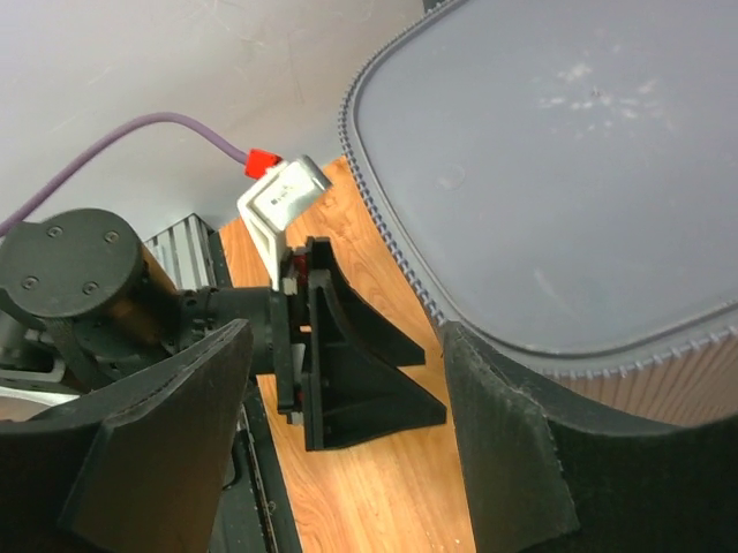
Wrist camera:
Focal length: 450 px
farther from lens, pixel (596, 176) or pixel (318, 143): pixel (318, 143)
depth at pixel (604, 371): 13.4 centimeters
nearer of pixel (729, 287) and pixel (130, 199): pixel (729, 287)
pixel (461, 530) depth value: 38.4 centimeters
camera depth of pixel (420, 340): 47.5 centimeters
